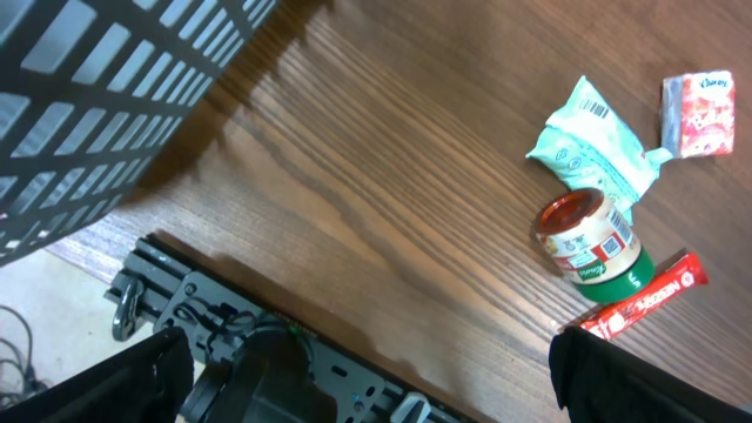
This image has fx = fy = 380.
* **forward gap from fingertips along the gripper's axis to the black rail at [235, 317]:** 179 mm.
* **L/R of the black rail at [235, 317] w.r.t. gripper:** Left.
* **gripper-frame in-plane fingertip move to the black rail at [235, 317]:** Left 120 mm, down 150 mm.
